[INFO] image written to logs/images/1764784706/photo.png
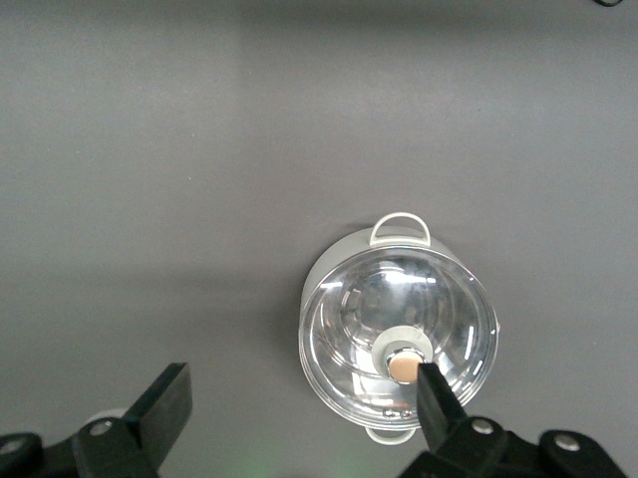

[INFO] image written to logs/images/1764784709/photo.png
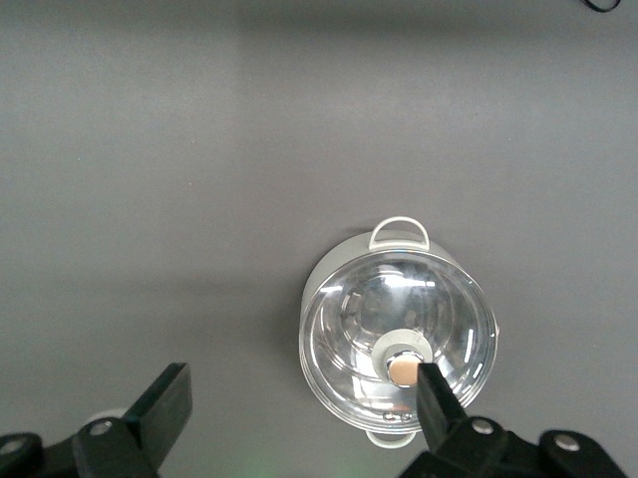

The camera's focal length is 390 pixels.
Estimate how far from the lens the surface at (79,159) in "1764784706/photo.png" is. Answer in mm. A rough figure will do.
552
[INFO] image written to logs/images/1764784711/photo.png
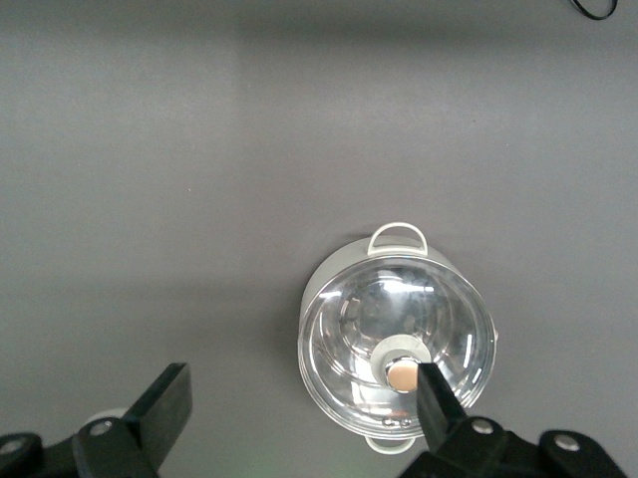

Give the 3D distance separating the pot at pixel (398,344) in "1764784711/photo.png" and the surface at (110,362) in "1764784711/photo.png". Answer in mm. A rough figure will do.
469
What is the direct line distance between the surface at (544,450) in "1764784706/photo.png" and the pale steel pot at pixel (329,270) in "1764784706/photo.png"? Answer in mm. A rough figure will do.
370
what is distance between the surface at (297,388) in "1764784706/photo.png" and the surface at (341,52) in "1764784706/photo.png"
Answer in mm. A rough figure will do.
510
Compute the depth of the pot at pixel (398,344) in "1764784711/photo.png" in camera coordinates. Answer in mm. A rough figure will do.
423
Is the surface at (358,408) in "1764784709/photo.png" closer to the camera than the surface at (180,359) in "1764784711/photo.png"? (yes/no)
Yes.
